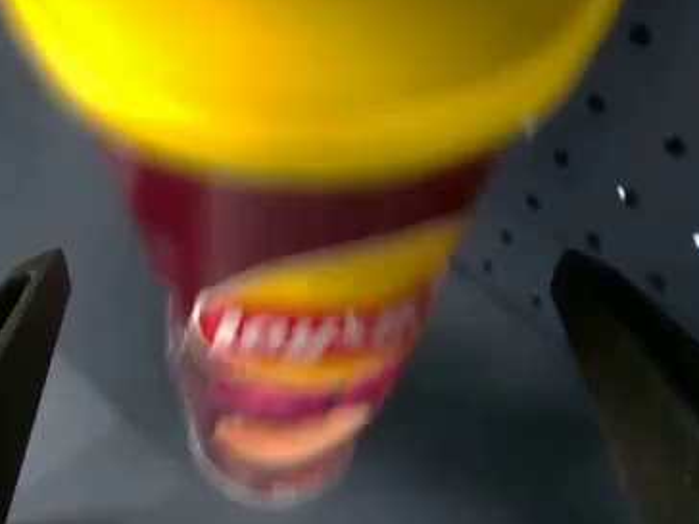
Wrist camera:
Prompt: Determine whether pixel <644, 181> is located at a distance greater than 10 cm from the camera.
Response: Yes

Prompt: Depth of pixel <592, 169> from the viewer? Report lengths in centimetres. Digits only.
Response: 22.8

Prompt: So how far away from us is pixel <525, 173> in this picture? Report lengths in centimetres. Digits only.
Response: 24.3

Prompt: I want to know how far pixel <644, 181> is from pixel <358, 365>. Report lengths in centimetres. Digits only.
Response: 14.4

